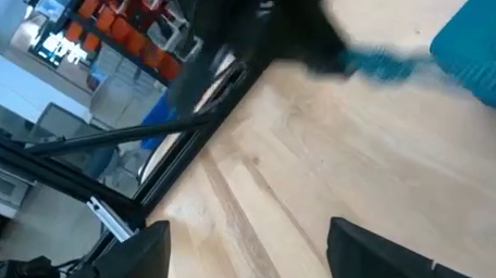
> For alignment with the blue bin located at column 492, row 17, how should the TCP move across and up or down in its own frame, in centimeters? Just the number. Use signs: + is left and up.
(-19.6, 7.2)
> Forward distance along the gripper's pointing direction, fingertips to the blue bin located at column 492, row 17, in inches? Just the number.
7.4
